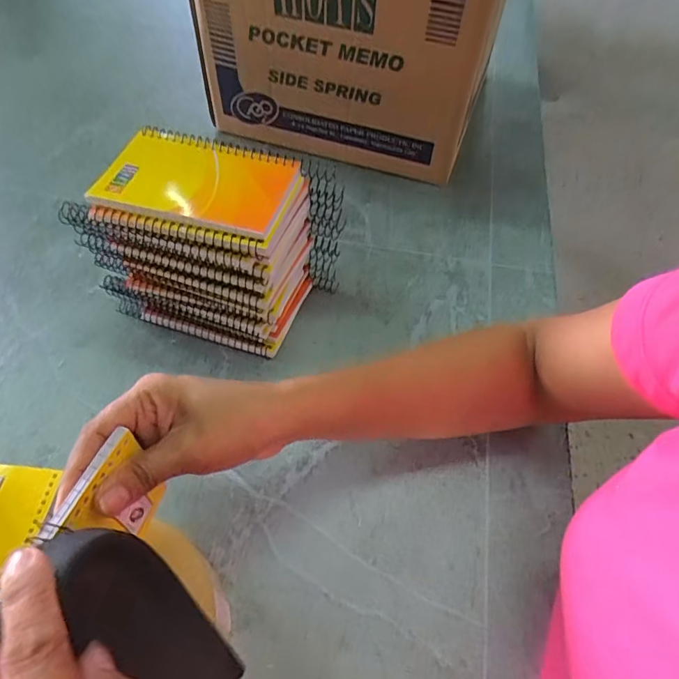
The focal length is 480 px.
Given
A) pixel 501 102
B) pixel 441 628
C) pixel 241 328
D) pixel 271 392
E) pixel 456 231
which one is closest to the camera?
pixel 271 392

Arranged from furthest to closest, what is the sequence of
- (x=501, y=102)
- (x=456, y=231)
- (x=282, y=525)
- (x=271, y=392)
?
(x=501, y=102), (x=456, y=231), (x=282, y=525), (x=271, y=392)

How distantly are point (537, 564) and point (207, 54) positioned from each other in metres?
0.60

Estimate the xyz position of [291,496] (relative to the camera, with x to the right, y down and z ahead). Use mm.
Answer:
(-35, 114, 351)

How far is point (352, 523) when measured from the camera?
342 mm

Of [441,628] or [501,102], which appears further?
[501,102]

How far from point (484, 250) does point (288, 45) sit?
0.960 feet

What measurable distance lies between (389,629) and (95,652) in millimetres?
184

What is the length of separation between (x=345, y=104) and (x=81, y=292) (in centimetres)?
33.2

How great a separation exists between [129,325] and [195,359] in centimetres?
7.2

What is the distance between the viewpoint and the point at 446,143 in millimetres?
780

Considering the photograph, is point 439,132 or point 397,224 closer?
point 397,224

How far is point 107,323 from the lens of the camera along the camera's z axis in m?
0.43

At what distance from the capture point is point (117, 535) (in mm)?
221

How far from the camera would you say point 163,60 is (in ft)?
2.44

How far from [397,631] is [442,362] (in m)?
0.17

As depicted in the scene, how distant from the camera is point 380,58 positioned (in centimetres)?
46.3

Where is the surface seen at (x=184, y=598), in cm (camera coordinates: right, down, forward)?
(-7.5, 12.5, 23.3)

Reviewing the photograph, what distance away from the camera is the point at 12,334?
0.43 meters

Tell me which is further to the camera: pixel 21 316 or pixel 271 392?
pixel 21 316

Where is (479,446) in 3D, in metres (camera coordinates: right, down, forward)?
(0.109, 0.083, 0.374)

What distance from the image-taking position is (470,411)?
0.33 m

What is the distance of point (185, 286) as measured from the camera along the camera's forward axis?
1.255ft
